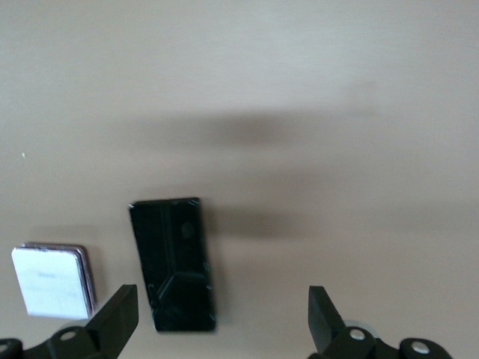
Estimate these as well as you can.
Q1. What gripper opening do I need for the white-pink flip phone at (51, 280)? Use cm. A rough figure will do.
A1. Close to 8 cm.

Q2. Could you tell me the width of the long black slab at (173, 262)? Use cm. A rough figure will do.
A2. It's about 7 cm across.

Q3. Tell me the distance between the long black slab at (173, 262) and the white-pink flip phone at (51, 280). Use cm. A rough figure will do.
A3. About 15 cm.

